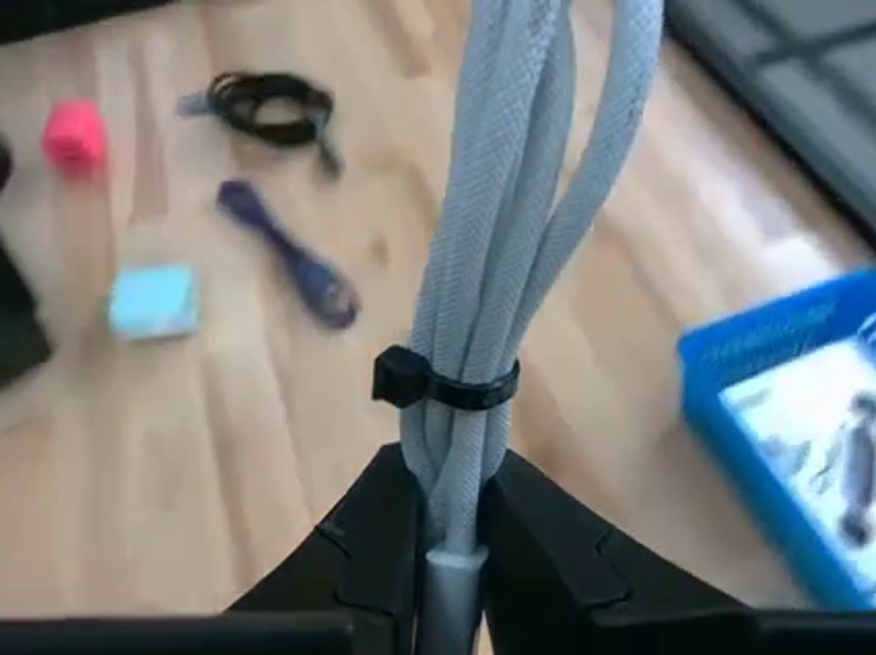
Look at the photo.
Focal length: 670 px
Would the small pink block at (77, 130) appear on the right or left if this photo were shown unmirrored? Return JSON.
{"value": "left"}
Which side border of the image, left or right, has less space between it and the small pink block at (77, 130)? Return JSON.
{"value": "left"}
